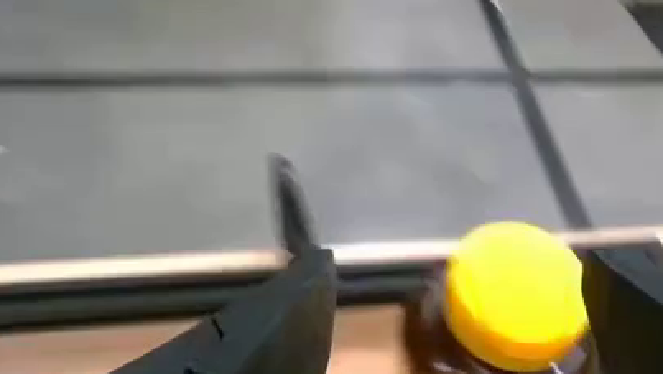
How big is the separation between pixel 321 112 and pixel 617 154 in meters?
0.83

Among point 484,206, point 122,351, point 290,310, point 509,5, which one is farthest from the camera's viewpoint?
point 509,5

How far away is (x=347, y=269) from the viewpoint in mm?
302

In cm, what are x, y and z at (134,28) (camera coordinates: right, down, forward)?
(-60.7, -49.4, 176.7)

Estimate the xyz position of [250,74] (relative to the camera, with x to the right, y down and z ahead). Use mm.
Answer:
(-228, -326, 1601)

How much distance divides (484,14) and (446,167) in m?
0.78

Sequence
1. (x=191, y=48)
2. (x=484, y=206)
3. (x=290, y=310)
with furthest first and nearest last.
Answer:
(x=191, y=48) > (x=484, y=206) > (x=290, y=310)

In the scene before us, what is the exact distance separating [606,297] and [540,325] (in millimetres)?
58

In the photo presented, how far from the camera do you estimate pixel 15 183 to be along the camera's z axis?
53.06 inches

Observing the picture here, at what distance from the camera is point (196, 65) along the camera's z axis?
163.3cm

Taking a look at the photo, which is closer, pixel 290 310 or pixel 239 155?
pixel 290 310

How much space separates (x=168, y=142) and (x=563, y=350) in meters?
1.38

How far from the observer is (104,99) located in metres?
1.54

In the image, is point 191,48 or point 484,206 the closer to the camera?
point 484,206

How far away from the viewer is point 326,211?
49.81 inches

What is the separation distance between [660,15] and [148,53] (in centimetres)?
180.4

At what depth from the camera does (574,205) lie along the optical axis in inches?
49.22

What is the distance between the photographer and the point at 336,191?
1.30 metres

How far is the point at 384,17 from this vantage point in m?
1.81

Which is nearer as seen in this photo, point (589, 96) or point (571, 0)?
point (589, 96)

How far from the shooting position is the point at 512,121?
4.778 feet

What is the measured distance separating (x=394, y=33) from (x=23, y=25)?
1.14 metres

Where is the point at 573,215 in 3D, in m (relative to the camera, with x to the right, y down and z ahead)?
(0.591, 0.070, 1.230)
